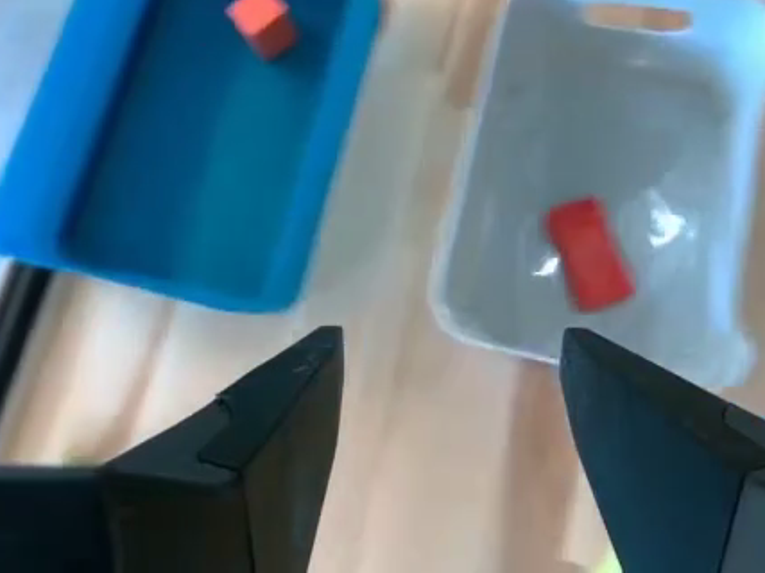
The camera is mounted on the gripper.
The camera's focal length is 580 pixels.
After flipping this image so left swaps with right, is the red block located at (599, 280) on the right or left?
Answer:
left
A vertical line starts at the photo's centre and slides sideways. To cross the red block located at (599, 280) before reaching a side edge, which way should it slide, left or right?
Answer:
right
